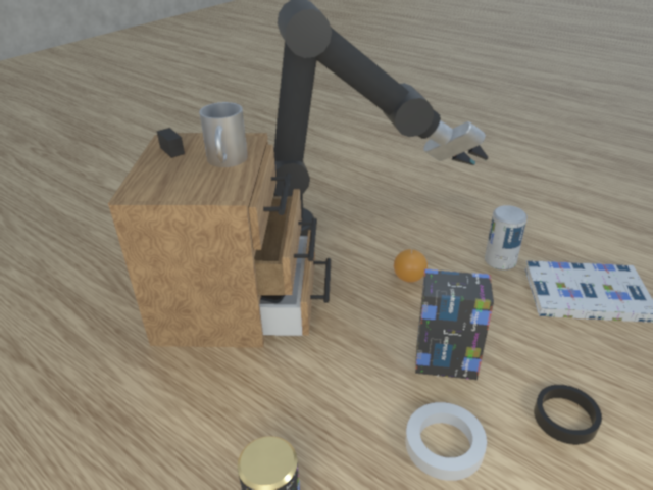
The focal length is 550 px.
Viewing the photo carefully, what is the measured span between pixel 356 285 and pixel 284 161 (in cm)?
29.5

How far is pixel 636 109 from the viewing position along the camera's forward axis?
1813 millimetres

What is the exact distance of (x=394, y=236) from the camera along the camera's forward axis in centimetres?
125.2

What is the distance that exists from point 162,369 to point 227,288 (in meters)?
0.189

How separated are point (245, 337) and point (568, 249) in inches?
28.56

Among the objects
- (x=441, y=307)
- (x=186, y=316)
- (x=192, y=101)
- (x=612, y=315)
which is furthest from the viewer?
(x=192, y=101)

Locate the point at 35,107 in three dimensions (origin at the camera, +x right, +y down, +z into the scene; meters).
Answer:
(-1.021, -0.481, 1.929)

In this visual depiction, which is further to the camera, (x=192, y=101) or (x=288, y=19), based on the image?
(x=192, y=101)

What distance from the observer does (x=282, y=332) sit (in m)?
0.984

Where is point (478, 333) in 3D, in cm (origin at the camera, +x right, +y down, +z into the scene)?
(23.4, 13.6, 85.0)

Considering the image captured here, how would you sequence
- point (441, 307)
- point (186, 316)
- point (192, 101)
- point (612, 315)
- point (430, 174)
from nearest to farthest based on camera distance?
point (441, 307), point (186, 316), point (612, 315), point (430, 174), point (192, 101)

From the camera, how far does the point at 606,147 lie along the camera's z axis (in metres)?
1.594

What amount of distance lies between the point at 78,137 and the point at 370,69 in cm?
107.7

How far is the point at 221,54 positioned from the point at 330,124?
35.03 inches

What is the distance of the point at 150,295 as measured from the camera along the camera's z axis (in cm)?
91.7

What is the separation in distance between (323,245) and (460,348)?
447mm

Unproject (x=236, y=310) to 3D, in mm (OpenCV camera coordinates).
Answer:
(-153, 111, 930)

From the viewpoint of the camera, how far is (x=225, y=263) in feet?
2.860

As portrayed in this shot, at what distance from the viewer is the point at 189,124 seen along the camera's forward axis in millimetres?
1788

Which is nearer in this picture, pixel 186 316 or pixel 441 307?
pixel 441 307

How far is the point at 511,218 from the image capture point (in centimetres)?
108.0

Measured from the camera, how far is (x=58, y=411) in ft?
2.874
